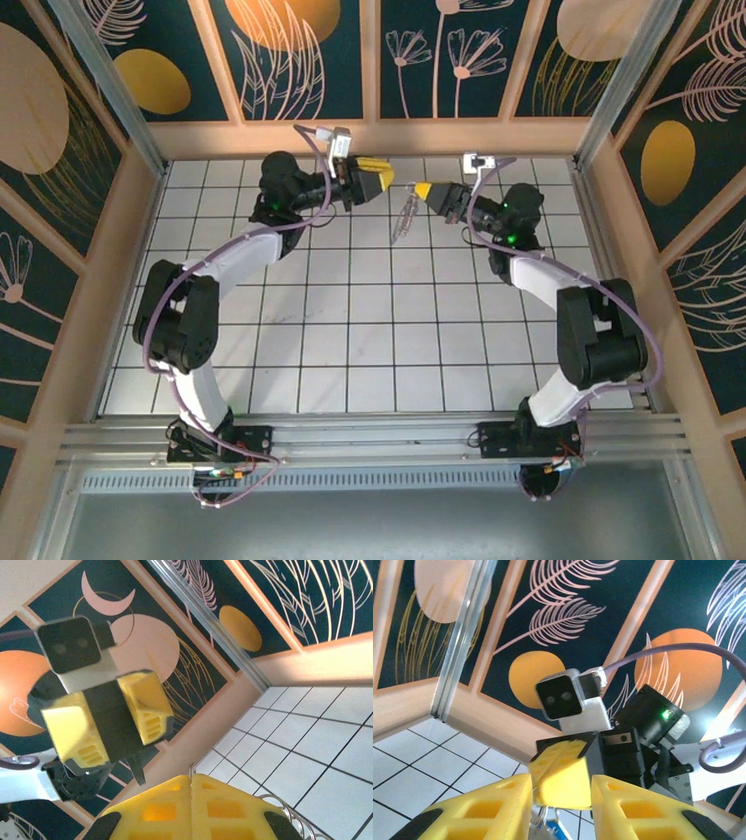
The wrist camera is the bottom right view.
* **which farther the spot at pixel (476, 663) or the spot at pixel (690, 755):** the spot at pixel (476, 663)
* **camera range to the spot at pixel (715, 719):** 64.4 cm
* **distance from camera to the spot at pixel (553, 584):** 62.1 cm
